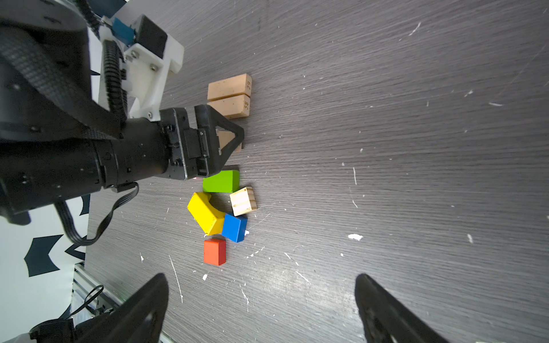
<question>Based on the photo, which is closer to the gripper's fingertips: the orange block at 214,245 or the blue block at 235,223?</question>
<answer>The blue block</answer>
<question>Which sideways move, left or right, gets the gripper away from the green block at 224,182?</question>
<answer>Right</answer>
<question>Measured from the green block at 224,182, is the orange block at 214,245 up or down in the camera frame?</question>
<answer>Down</answer>
